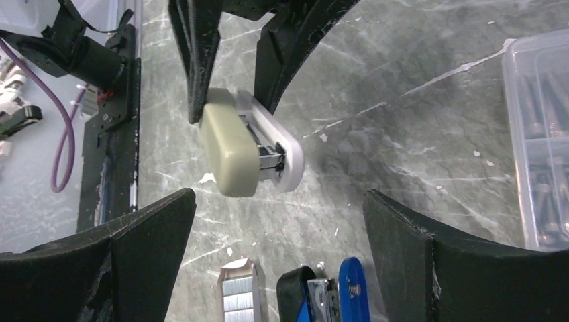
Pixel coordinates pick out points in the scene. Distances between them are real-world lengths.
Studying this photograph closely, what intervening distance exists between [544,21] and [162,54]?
17.71 inches

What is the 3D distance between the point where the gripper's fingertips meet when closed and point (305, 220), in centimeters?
11.4

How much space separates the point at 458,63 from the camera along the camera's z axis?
0.768ft

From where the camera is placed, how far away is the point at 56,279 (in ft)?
0.20

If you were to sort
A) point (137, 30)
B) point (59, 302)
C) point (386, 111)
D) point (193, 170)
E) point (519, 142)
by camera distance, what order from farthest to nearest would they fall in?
point (137, 30), point (193, 170), point (386, 111), point (519, 142), point (59, 302)

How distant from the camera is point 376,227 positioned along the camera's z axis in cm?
12.6

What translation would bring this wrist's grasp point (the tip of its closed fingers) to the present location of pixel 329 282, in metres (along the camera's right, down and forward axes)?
(0.034, 0.071, 0.061)

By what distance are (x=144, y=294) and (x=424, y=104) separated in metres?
0.23

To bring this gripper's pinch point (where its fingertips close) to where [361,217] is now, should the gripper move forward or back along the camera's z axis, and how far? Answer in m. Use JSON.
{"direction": "forward", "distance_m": 0.085}

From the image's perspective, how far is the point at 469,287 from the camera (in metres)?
0.06

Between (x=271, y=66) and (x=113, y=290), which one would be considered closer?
(x=113, y=290)

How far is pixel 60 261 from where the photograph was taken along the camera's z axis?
6.3 centimetres

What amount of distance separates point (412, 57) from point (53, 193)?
0.55 metres

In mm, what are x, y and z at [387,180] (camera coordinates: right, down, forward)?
(79, 16, 234)

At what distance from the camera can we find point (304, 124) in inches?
11.24

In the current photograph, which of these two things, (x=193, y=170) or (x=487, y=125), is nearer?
(x=487, y=125)

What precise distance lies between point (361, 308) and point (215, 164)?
142mm

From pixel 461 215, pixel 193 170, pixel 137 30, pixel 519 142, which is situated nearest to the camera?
pixel 519 142

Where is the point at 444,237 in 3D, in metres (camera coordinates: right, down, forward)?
(0.044, 0.022, 0.082)

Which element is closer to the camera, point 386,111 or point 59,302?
point 59,302

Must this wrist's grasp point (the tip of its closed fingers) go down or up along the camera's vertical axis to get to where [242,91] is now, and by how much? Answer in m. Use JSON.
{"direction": "up", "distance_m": 0.067}

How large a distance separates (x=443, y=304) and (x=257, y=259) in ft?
0.70

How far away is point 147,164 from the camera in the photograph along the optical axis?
0.38 metres

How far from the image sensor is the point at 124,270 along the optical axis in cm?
8.7

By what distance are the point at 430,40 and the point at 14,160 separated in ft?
2.46

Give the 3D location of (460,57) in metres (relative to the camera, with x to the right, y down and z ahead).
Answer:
(0.139, -0.083, 0.235)

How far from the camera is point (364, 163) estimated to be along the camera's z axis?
24.7 centimetres
